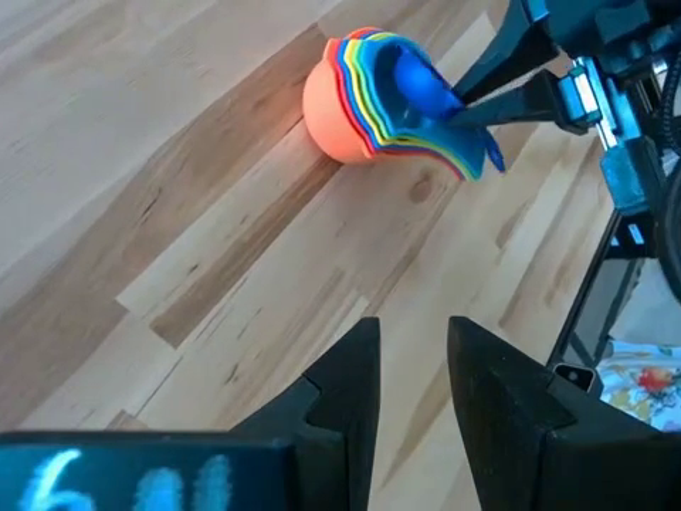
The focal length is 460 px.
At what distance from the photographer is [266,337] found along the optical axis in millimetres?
305

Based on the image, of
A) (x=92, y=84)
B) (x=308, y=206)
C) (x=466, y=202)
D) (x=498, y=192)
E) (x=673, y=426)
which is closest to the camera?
(x=92, y=84)

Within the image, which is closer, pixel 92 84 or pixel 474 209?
pixel 92 84

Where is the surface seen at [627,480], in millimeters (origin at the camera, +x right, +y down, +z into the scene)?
(27, 21, 41)

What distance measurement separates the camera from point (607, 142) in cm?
21.1

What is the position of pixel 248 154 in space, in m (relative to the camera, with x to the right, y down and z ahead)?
(-0.059, -0.066, 0.305)

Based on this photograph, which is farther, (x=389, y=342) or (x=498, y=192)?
(x=498, y=192)

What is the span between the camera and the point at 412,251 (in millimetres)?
380

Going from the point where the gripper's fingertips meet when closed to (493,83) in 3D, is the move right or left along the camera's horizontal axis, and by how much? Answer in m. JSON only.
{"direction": "right", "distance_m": 0.070}

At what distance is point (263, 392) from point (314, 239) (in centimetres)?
10.8

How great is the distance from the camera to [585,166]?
21.76 inches

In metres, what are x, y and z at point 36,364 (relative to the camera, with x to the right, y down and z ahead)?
(-0.149, 0.054, 0.237)

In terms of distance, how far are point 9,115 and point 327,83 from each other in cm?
16.5

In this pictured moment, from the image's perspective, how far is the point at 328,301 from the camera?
333 mm

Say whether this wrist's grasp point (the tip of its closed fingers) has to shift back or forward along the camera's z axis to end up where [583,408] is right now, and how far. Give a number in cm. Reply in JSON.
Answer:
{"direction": "back", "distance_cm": 4.7}

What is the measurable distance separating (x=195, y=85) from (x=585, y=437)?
0.290 m

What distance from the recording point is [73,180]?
0.818 ft

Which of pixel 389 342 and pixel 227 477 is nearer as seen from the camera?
pixel 227 477

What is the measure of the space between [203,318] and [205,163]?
0.308 ft

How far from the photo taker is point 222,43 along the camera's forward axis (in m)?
0.298

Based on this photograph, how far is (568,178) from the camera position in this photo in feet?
1.729

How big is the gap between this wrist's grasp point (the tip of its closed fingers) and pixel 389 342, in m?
0.260

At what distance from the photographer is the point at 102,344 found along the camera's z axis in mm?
253

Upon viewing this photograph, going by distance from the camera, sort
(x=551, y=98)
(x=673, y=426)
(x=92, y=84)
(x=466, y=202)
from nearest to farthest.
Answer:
(x=551, y=98) → (x=92, y=84) → (x=466, y=202) → (x=673, y=426)

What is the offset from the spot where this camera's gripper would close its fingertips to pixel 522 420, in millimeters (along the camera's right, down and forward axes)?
(7, 4, -45)

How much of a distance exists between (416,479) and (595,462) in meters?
0.364

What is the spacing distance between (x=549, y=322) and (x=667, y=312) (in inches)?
97.28
